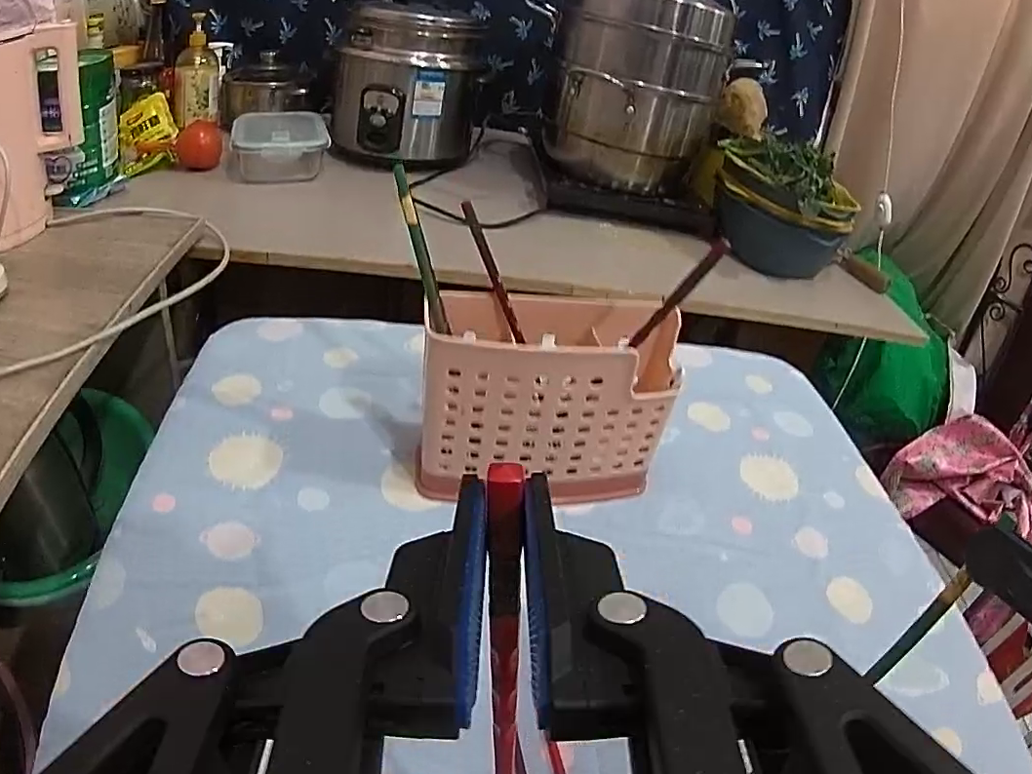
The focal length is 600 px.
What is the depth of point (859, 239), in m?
1.121
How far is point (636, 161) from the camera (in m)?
0.857
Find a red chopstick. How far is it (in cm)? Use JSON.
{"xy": [553, 751], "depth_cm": 28.3}
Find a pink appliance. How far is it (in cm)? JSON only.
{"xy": [17, 86], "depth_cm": 44.9}
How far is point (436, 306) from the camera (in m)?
0.403
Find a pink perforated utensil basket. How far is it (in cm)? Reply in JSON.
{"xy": [570, 403], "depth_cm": 40.4}
